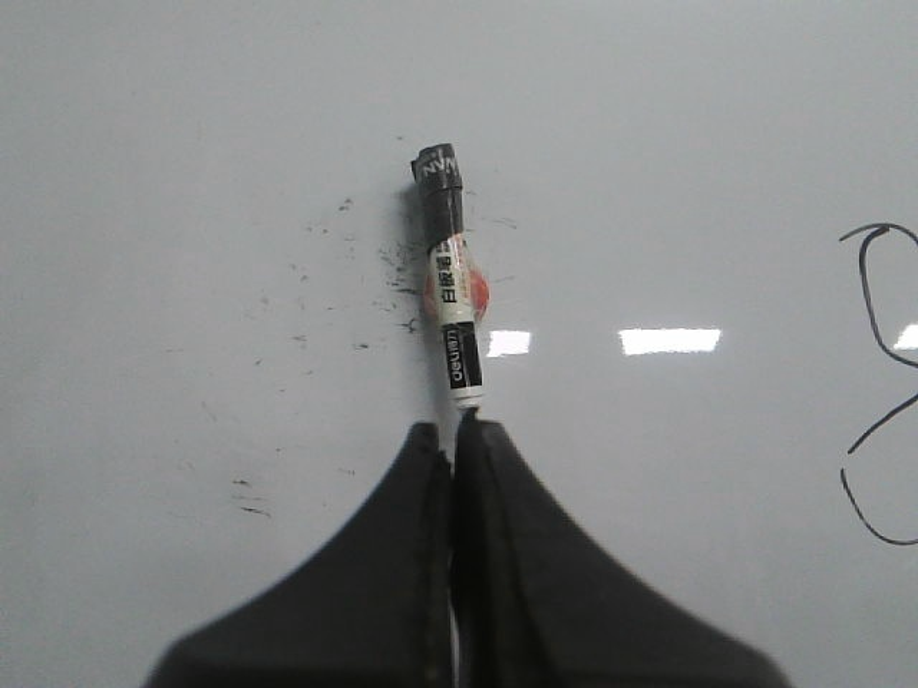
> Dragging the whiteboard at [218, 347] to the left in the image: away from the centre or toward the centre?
away from the centre
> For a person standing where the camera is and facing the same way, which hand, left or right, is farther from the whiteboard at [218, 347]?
right
